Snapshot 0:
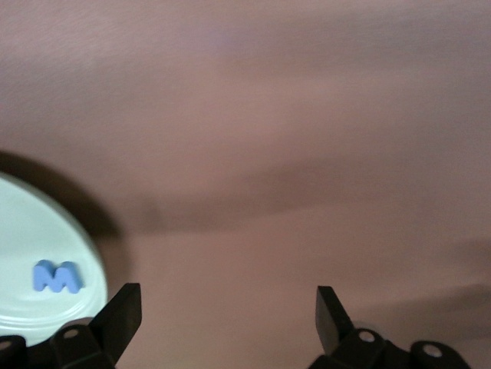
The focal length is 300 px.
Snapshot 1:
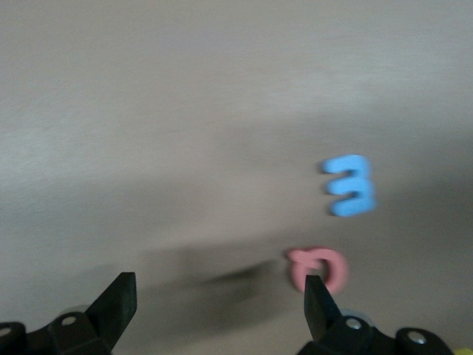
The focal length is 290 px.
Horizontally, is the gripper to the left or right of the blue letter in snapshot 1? left
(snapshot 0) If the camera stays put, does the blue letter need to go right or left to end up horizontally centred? right
